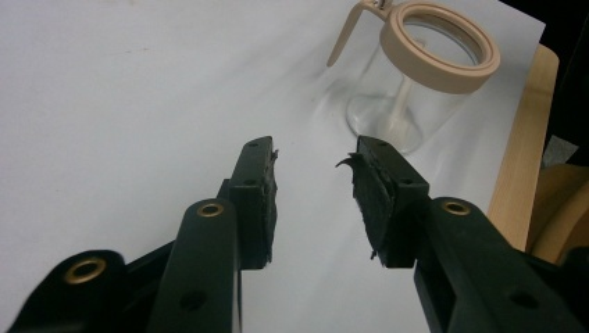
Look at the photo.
(1) The spot at pixel (242, 225) — depth?
Solution: Somewhere near 3.1 inches.
(2) Is the spot at pixel (528, 103) or the jar at (409, 89) the nearer one?
Solution: The jar at (409, 89) is nearer.
(3) distance camera the spot at pixel (316, 31)
Solution: Maybe 13.2 inches.
(4) How far from the camera would you say the spot at pixel (399, 56) is?
Solution: I'd estimate 7.6 inches.
(5) Not the pixel distance, the real one: how far is the spot at pixel (316, 31) from the jar at (409, 89)?
Solution: My estimate is 6.9 inches.
(6) Looking at this photo, what's the depth of the spot at pixel (293, 189)?
Solution: Close to 8.8 inches.
